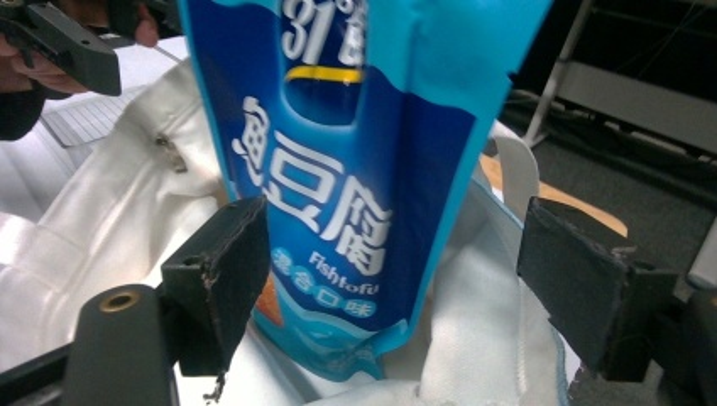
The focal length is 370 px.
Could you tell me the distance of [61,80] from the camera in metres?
0.225

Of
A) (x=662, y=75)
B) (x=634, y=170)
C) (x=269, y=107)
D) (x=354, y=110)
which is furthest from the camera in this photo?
(x=634, y=170)

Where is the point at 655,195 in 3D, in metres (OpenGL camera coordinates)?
(1.183, 0.029, -1.450)

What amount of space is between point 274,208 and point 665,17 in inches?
66.08

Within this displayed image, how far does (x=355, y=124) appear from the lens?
0.141 meters

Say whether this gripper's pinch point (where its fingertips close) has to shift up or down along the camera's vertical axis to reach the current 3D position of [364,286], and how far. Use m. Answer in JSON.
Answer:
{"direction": "down", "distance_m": 0.030}

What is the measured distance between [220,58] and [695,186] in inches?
77.69

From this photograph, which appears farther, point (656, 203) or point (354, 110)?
point (656, 203)

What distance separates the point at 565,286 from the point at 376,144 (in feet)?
0.238

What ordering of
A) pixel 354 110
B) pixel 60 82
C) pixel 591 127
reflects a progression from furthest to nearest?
pixel 591 127
pixel 60 82
pixel 354 110

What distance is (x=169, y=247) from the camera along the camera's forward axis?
0.243 metres

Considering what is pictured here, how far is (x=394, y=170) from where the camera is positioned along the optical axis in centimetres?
12.5

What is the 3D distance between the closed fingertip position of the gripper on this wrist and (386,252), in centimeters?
3.7

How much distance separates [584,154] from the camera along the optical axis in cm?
165.2

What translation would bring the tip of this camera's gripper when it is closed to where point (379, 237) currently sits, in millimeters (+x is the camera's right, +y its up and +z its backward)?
(0, -7, -30)

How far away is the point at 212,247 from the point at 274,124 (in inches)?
4.10

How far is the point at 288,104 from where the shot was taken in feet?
0.516

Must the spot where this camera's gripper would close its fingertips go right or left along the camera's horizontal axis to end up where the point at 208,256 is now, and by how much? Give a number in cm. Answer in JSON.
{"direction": "left", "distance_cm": 3.7}

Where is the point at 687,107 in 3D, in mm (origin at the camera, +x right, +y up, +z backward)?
(1171, 339, -1298)

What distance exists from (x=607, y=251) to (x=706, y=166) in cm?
213.5

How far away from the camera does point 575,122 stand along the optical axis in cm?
179.9

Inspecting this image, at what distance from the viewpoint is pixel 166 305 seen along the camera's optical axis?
67 mm

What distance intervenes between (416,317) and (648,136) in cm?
206.3

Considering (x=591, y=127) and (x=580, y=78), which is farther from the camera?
(x=591, y=127)

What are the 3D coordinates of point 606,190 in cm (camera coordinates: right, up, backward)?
(99.3, 4.9, -146.1)

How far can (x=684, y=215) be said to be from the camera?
4.477 feet

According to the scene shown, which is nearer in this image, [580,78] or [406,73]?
[406,73]
